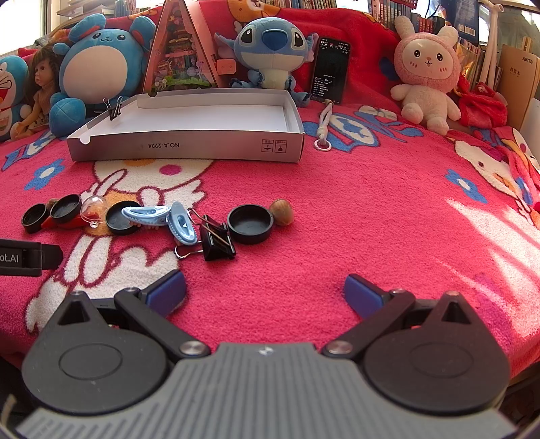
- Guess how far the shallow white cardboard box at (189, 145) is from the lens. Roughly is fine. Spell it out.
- twenty-six centimetres
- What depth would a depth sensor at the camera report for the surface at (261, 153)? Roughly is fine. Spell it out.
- twenty-seven centimetres
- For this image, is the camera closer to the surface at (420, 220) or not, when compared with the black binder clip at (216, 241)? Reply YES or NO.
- NO
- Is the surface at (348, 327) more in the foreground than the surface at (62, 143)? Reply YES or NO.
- YES
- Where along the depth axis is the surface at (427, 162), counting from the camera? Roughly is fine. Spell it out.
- thirty-two centimetres
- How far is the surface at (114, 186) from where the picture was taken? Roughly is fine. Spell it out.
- twenty-two centimetres
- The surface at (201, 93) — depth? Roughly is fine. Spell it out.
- forty-three centimetres
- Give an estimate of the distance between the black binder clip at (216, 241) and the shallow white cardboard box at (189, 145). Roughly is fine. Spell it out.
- fourteen centimetres
